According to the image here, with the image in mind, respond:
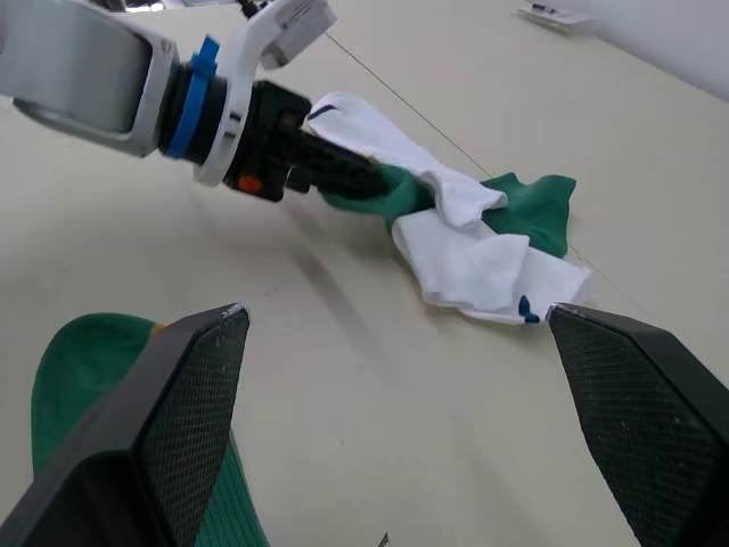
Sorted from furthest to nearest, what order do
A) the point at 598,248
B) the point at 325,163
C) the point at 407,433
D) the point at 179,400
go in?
1. the point at 598,248
2. the point at 325,163
3. the point at 407,433
4. the point at 179,400

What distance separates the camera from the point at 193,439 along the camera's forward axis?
70 millimetres

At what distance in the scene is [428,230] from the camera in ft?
0.969

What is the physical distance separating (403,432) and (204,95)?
196 mm

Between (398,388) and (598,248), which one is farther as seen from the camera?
(598,248)

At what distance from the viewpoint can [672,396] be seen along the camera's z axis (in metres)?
0.064

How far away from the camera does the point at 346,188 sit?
28.4 cm

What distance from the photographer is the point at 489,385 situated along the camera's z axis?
0.242 meters

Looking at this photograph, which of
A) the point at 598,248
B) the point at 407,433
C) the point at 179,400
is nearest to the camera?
the point at 179,400

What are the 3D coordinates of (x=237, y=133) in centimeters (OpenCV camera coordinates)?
(-6.6, -7.0, 22.9)

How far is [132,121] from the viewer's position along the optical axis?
0.216 meters

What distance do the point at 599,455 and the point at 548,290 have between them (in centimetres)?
20.4

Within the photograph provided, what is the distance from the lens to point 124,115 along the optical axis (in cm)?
21.2

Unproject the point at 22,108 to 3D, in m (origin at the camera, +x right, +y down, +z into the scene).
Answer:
(-0.155, -0.073, 0.199)

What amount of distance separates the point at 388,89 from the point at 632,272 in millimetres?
304

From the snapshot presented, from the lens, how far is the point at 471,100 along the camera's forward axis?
18.69 inches

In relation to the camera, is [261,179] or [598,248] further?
[598,248]

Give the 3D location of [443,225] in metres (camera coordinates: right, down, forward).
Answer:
(0.053, -0.030, 0.301)

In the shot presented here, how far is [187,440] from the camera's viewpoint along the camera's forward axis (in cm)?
6.8

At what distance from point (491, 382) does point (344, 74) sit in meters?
0.383

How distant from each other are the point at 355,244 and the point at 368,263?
0.019 metres

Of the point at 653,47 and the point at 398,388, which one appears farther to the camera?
the point at 653,47

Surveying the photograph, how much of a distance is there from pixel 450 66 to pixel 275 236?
1.164 feet
